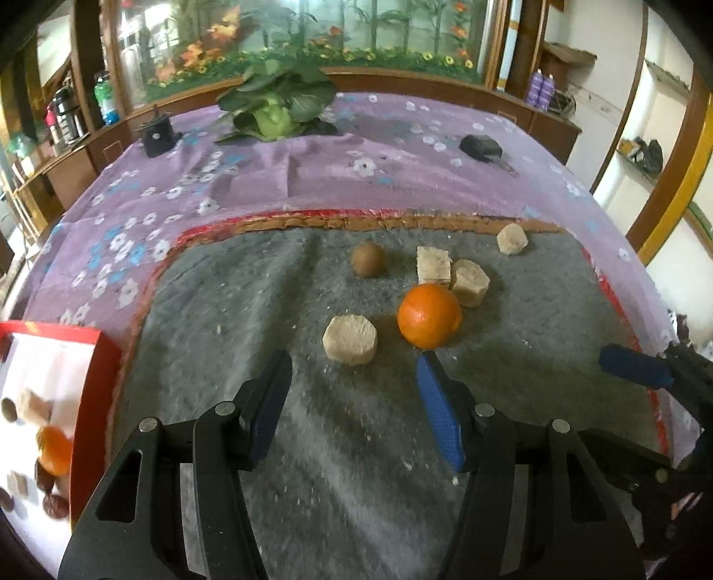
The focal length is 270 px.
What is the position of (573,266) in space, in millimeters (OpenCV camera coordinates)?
(205, -23, 195)

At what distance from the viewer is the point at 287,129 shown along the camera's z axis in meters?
0.29

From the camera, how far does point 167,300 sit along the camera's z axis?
15.7 cm

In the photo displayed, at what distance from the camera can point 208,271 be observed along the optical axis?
17.2 centimetres

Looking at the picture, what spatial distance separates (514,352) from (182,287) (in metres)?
0.22

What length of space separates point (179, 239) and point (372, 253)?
15.9 cm

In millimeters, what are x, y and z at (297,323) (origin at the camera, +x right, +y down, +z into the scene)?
(-32, 18, 156)

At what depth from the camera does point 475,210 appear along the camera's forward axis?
231 millimetres

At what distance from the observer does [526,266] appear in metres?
0.19

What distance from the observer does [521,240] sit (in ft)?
0.63

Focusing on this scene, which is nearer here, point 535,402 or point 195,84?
point 535,402

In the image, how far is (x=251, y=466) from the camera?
62 mm

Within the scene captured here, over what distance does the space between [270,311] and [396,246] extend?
0.325 ft

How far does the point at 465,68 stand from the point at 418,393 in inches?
58.39

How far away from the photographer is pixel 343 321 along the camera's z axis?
144mm

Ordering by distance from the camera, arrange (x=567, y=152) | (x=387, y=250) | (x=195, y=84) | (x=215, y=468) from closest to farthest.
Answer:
(x=215, y=468), (x=387, y=250), (x=195, y=84), (x=567, y=152)

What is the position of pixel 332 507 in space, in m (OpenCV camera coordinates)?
(-0.009, 0.099, 0.097)

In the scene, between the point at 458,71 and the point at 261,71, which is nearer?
the point at 261,71

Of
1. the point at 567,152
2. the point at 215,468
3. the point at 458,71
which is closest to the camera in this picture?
the point at 215,468

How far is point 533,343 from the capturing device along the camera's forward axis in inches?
6.04

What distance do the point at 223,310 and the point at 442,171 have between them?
23.9 cm

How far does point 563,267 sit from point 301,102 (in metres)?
0.32

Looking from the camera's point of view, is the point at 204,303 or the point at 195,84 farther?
the point at 195,84
